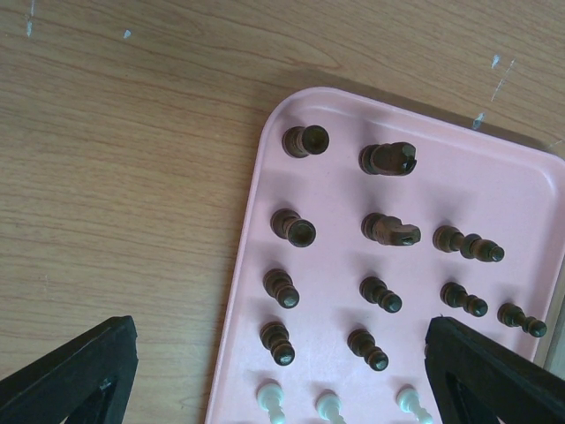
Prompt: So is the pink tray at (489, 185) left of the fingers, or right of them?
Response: Going by the photo, right.

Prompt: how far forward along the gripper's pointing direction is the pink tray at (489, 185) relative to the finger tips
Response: 139mm in the pointing direction.

